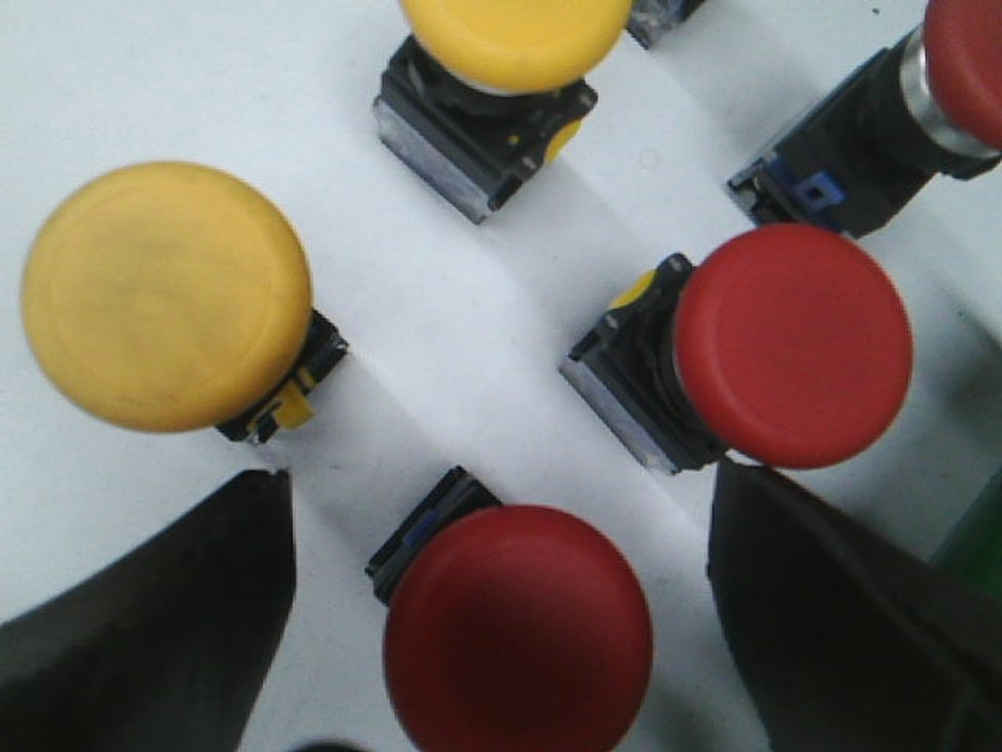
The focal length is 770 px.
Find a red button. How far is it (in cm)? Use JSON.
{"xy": [517, 641], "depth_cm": 10.6}
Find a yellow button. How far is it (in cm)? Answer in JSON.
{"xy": [165, 293], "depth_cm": 10.5}
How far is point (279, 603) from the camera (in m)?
0.110
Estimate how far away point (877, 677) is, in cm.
7.7
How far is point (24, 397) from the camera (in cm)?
17.1
